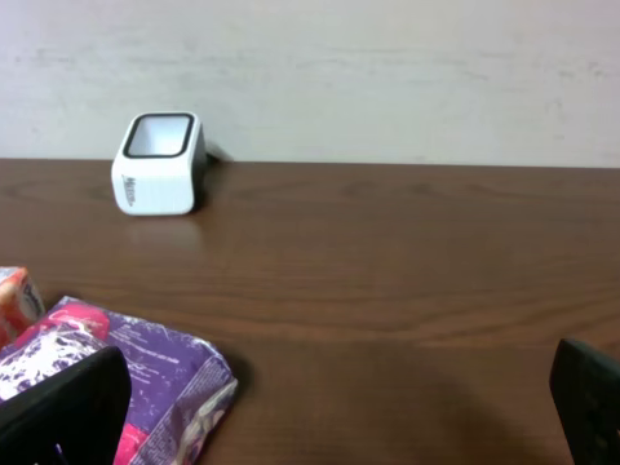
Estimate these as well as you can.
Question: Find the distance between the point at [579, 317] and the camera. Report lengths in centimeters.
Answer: Approximately 32.5 cm.

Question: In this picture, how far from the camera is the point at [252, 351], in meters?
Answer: Somewhere near 0.311 m.

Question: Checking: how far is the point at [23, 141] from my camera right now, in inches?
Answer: Approximately 24.9 in.

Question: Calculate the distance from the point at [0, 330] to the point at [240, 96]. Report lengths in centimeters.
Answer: 39.3 cm

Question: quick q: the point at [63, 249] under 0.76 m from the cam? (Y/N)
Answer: Y

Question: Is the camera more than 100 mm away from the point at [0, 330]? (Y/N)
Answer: Y

